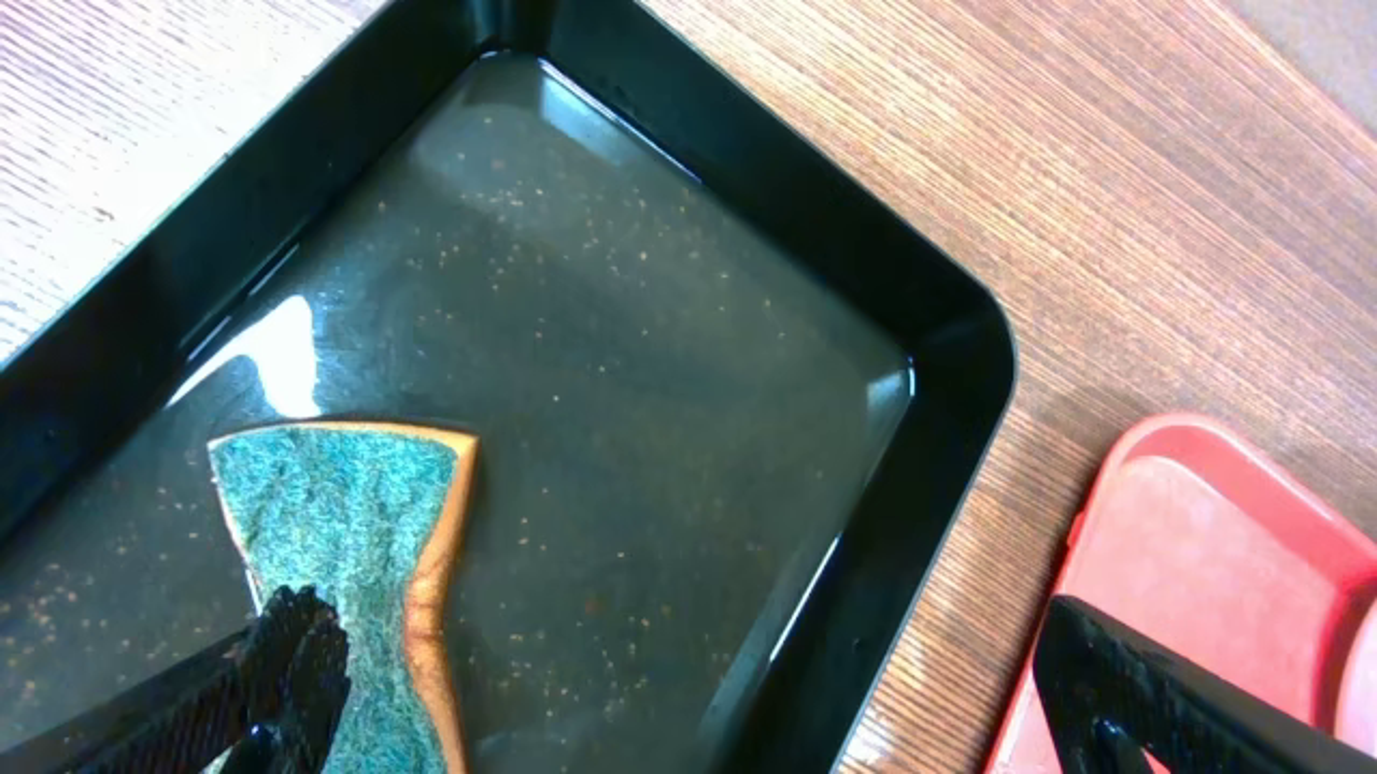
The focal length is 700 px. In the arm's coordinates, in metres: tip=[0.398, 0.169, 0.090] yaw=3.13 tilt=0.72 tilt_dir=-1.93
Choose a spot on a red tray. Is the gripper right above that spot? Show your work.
Red tray: at (1216, 557)
Spot straight below the gripper: (580, 587)
Gap right in the image ≈ 0.236 m
Gap up in the image ≈ 0.008 m
Image right, in the arm's axes = (cos(yaw), sin(yaw)) = (cos(3.13), sin(3.13)) = (-1.000, 0.012)
Image up, in the arm's axes = (-sin(yaw), cos(yaw)) = (-0.012, -1.000)
Move = gap right · image right + gap up · image up = 0.236 · (-1.000, 0.012) + 0.008 · (-0.012, -1.000) = (-0.236, -0.005) m
Goal = tip + move = (0.398, 0.169) + (-0.236, -0.005) = (0.162, 0.164) m
Length of the move = √((-0.236)² + (-0.005)²) = 0.236 m
Lined up (within 0.02 m)? 0.236 ≥ 0.02, so no
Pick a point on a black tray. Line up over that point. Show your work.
Black tray: at (719, 357)
Spot straight below the gripper: (580, 587)
Gap right in the image ≈ 0.038 m
Gap up in the image ≈ 0.066 m
Image right, in the arm's axes = (cos(yaw), sin(yaw)) = (cos(3.13), sin(3.13)) = (-1.000, 0.012)
Image up, in the arm's axes = (-sin(yaw), cos(yaw)) = (-0.012, -1.000)
Move = gap right · image right + gap up · image up = 0.038 · (-1.000, 0.012) + 0.066 · (-0.012, -1.000) = (-0.039, -0.066) m
Goal = tip + move = (0.398, 0.169) + (-0.039, -0.066) = (0.359, 0.103) m
Length of the move = √((-0.039)² + (-0.066)²) = 0.077 m
Lined up before the move (within 0.02 m)? 0.077 ≥ 0.02, so no
